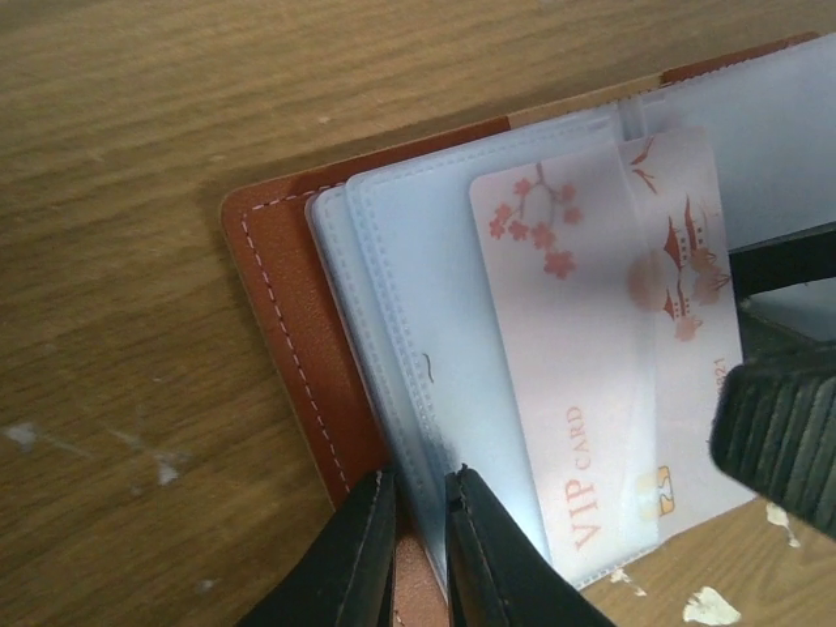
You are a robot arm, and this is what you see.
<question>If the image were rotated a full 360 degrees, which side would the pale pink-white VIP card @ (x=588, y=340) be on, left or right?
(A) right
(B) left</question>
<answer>(A) right</answer>
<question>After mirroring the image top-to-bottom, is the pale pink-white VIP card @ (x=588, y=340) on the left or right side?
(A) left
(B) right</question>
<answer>(B) right</answer>
